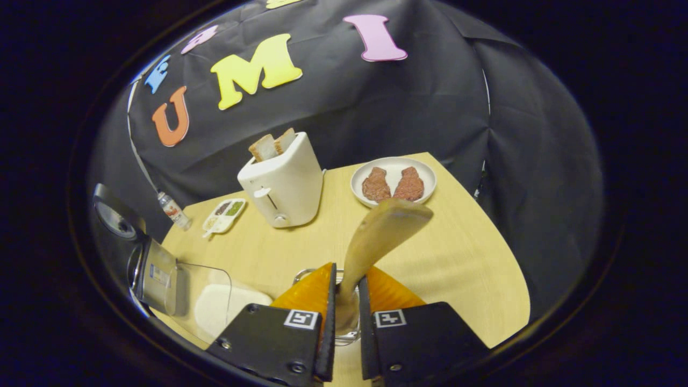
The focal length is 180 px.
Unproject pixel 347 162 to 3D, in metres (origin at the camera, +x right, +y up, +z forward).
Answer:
(0.010, 0.152, 0.653)

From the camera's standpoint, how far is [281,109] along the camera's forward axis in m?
0.52

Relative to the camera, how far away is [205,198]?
69.9 cm

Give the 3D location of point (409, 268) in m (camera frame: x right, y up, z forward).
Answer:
(0.099, -0.125, 0.233)

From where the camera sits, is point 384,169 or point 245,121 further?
point 245,121

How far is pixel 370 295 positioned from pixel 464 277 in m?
0.20

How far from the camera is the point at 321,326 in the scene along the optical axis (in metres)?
0.06

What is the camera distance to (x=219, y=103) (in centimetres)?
45.3

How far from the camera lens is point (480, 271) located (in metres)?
0.18

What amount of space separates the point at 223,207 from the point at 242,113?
402 mm

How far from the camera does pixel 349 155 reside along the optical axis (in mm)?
637

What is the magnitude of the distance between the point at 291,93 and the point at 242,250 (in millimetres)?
576

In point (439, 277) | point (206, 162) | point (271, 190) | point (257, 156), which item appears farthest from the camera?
point (206, 162)

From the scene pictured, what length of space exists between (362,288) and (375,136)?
599 mm

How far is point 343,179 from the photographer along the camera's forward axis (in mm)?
479

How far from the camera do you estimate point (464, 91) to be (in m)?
0.44

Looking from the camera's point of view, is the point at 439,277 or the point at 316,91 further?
the point at 316,91

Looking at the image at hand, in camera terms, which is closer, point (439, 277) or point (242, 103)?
point (439, 277)

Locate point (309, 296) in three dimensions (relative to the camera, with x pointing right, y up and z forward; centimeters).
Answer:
(-2.3, -7.3, 9.3)

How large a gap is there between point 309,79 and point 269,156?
371 millimetres

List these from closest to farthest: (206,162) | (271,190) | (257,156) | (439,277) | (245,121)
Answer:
(439,277) < (271,190) < (257,156) < (245,121) < (206,162)

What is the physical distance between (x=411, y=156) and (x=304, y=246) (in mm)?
421

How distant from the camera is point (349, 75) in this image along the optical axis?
0.45 metres
